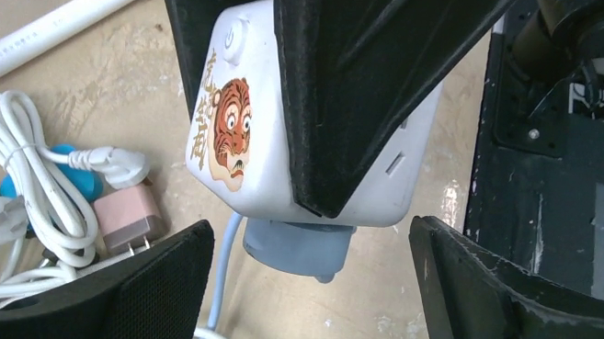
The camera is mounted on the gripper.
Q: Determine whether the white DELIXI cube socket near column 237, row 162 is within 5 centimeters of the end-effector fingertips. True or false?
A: false
